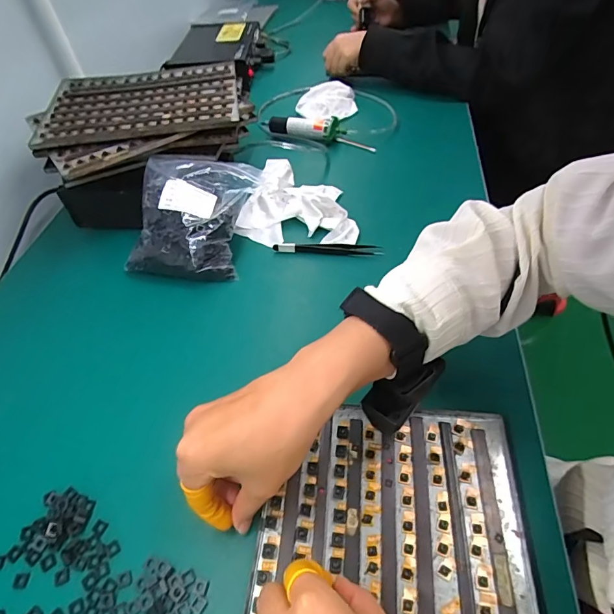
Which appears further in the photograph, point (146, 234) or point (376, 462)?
point (146, 234)

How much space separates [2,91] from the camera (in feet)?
2.10

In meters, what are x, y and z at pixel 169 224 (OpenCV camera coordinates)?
(-0.151, -0.091, 0.458)

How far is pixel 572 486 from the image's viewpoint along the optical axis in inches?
13.93

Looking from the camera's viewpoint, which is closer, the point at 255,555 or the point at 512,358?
the point at 255,555

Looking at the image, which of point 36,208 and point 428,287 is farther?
point 36,208

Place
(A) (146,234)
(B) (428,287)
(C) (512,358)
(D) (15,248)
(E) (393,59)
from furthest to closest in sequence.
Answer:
(E) (393,59), (D) (15,248), (A) (146,234), (C) (512,358), (B) (428,287)

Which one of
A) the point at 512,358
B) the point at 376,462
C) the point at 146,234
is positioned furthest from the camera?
the point at 146,234

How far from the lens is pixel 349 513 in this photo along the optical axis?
30.0 centimetres

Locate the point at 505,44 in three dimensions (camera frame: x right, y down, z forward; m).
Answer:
(0.332, -0.438, 0.693)

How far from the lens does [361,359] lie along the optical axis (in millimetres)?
257

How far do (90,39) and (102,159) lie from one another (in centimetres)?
144.2

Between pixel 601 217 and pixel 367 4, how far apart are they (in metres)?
0.85

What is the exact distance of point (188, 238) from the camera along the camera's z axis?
449 millimetres

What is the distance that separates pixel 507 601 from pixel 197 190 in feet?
1.52

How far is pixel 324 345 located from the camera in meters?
0.27

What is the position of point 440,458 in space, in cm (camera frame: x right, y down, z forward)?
(10.3, 11.7, 32.1)

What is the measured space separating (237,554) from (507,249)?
28.3 cm

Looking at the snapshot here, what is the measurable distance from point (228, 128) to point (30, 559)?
46.2 cm

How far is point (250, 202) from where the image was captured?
560 mm

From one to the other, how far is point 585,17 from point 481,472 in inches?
32.22

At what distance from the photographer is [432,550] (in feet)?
0.93

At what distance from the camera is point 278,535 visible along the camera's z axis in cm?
29.9
